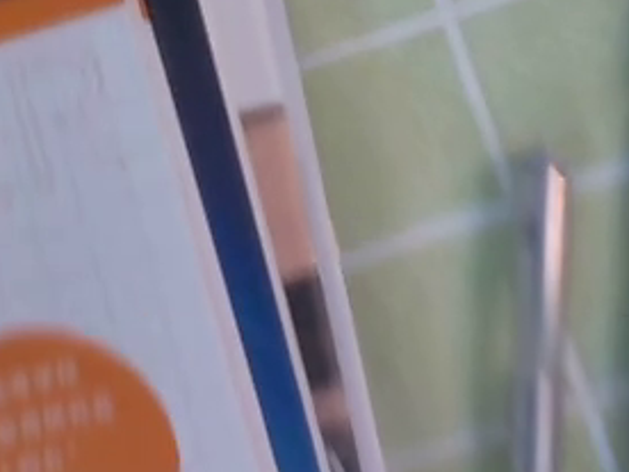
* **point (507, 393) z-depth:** 27cm.
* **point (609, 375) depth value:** 26cm.
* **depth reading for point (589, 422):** 26cm.
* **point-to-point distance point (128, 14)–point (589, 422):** 11cm.
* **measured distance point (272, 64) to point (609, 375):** 9cm.
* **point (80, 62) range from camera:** 24cm.
